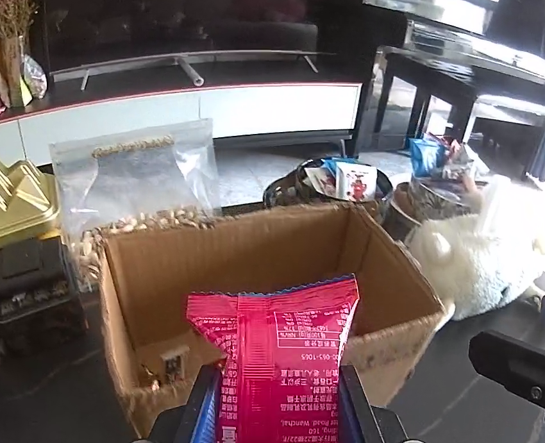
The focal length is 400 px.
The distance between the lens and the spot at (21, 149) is 45.4 inches.
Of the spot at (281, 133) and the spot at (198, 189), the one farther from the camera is the spot at (281, 133).
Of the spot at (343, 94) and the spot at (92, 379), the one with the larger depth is the spot at (343, 94).
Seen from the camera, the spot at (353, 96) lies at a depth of 61.5 inches.
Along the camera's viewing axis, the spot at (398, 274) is 12.6 inches out.
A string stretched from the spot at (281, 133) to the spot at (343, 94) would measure 12.0 inches.
